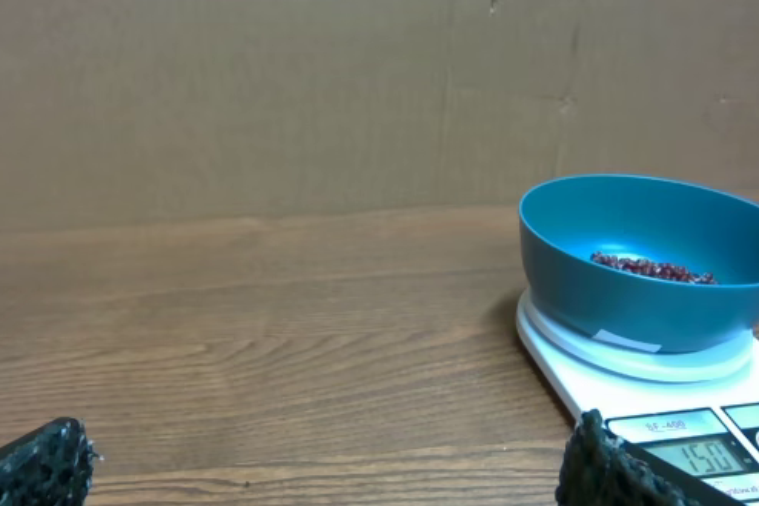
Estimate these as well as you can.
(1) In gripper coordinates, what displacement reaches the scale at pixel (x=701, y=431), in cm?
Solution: 20.9 cm to the right, 13.3 cm down, 14.2 cm forward
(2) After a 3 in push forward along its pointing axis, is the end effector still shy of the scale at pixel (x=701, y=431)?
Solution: Yep
